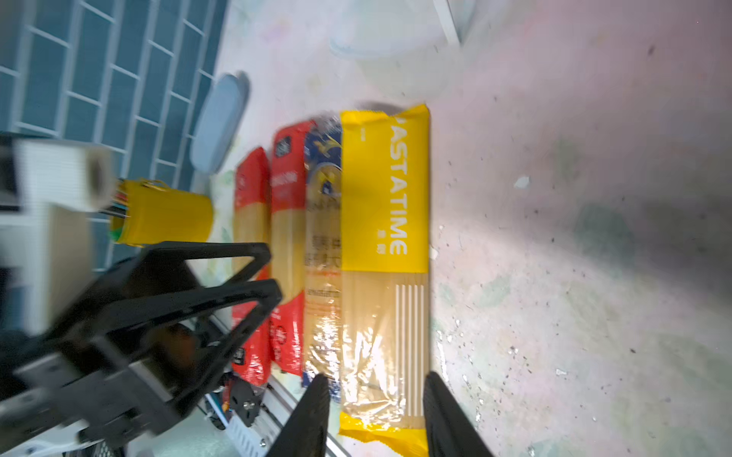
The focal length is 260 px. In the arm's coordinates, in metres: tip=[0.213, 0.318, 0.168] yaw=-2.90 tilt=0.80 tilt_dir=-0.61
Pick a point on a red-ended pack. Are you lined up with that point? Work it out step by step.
Red-ended pack: at (288, 151)
Where the gripper would land if lowered straight down: (471, 316)
Gap right in the picture ~ -0.197 m
Gap up in the picture ~ 0.172 m
Picture right, in the arm's axes = (cos(yaw), sin(yaw)) = (cos(-2.90), sin(-2.90)) = (-0.971, -0.239)
Picture up, in the arm's axes = (-sin(yaw), cos(yaw)) = (0.239, -0.971)
Move = gap right * picture right + gap up * picture up = -0.197 * (-0.971, -0.239) + 0.172 * (0.239, -0.971) = (0.232, -0.120) m
Goal = tip + move = (0.213, 0.318) + (0.232, -0.120) = (0.445, 0.198) m
Length of the move = sqrt(0.232**2 + (-0.120)**2) = 0.261 m
Lined up (within 0.02 m)? 0.261 >= 0.02, so no
